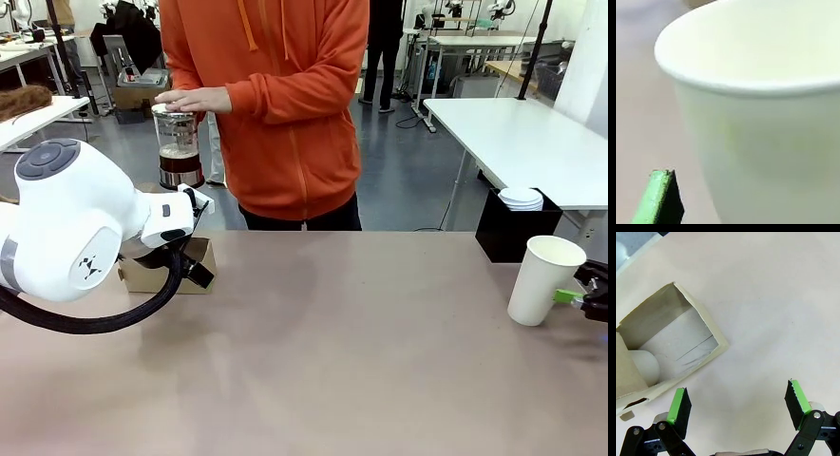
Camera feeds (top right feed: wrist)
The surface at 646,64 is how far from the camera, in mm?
555 mm

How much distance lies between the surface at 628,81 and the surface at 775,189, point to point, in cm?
43.4 cm

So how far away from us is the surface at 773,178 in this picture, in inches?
4.1 in

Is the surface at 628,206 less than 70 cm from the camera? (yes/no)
Yes

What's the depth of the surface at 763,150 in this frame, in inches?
3.9 in

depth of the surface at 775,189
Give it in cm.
10.7 cm

